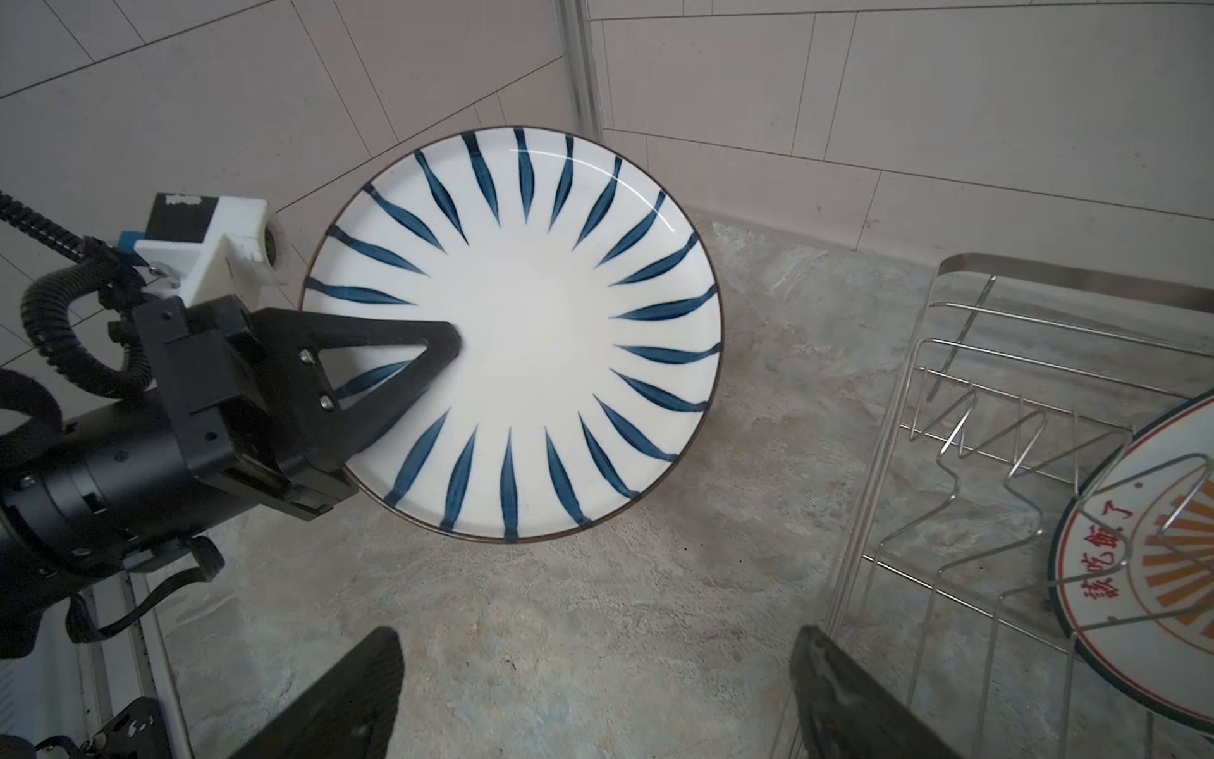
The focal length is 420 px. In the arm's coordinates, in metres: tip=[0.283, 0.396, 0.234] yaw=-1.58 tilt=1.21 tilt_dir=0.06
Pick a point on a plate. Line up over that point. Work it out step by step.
Plate: pixel (512, 233)
Going straight down, the gripper lands at: (652, 758)
Error right in the picture ~ -0.036 m
Error up in the picture ~ 0.194 m
Picture right, in the arm's axes = (cos(yaw), sin(yaw)) = (cos(-1.58), sin(-1.58)) = (-0.009, -1.000)
Picture up, in the arm's axes = (-sin(yaw), cos(yaw)) = (1.000, -0.009)
Move = error right * picture right + error up * picture up = -0.036 * (-0.009, -1.000) + 0.194 * (1.000, -0.009) = (0.194, 0.034) m
Goal = tip + move = (0.283, 0.396) + (0.194, 0.034) = (0.477, 0.430) m
Distance to move = sqrt(0.194**2 + 0.034**2) = 0.197 m
Lined up before moving (within 0.02 m)? 0.197 >= 0.02, so no
